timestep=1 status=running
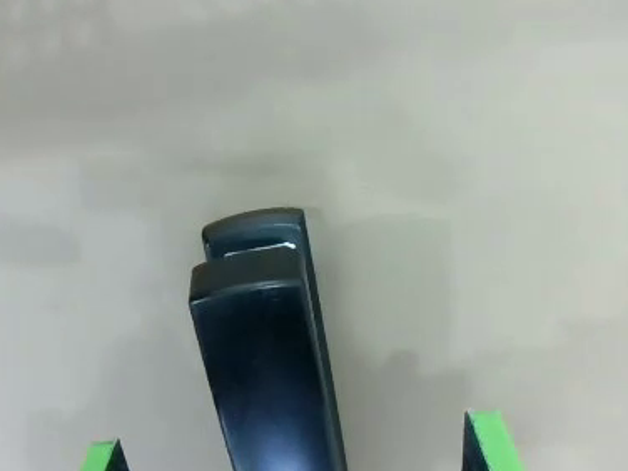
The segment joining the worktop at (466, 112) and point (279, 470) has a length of 12.4cm.
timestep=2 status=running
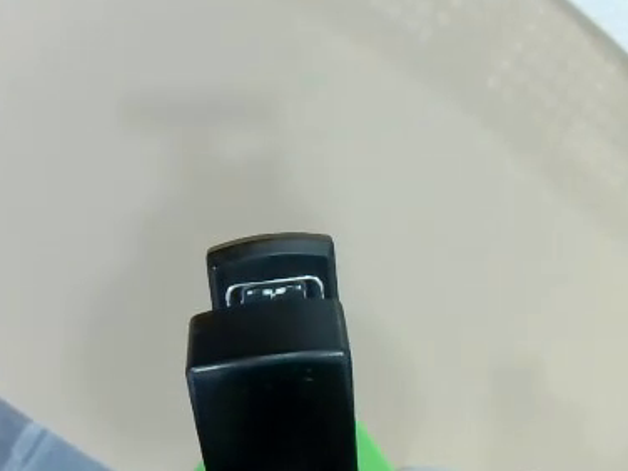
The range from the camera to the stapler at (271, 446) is 11.2cm.
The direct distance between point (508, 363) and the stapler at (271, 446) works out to 30.4cm.
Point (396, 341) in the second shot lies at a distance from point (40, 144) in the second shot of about 25.2cm.
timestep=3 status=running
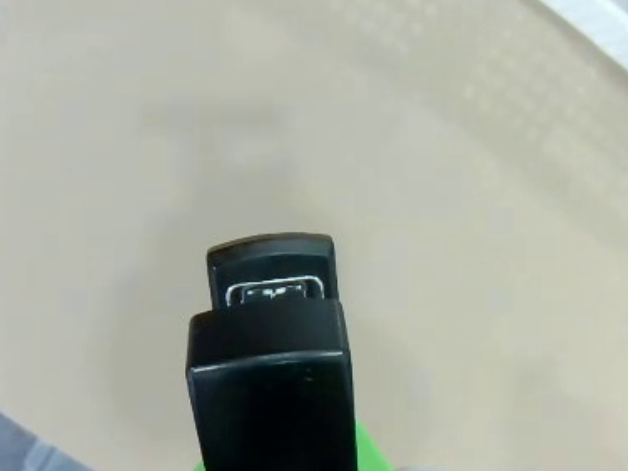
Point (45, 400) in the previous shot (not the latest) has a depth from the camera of 36.6cm.
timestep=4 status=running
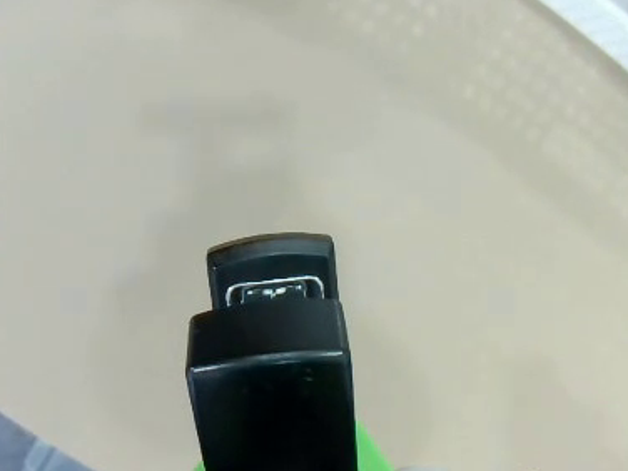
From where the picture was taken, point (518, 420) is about 39.0cm away.
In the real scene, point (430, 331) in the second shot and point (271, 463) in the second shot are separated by 27.4cm, point to point.
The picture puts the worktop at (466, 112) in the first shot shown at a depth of 19.2cm.
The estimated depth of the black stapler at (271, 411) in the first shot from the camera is 14.2cm.
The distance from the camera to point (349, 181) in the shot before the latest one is 36.3cm.
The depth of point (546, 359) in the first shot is 20.3cm.
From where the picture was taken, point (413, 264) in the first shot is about 19.6cm away.
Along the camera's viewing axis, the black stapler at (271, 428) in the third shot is 11.1cm out.
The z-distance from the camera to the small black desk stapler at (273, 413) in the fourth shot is 11.1cm.
